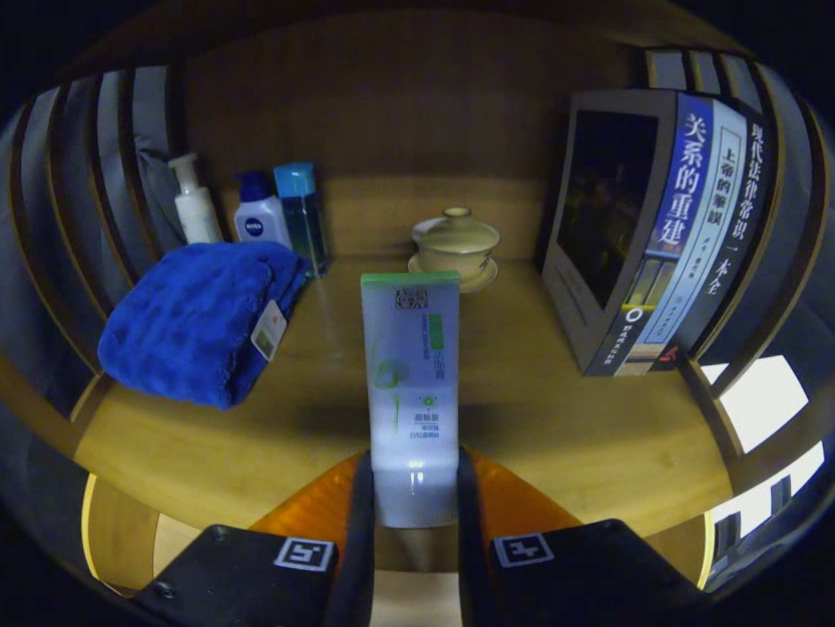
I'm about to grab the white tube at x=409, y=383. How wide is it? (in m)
Maybe 0.033 m.

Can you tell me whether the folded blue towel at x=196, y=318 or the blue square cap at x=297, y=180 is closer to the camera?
Closer: the folded blue towel

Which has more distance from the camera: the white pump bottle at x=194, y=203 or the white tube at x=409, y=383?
The white pump bottle sits farther back.

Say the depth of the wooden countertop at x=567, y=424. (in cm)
Close to 20.0 cm.

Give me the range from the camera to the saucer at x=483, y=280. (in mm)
315 mm from the camera.

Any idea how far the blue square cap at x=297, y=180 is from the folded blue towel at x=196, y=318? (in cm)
I get 17.6 cm.

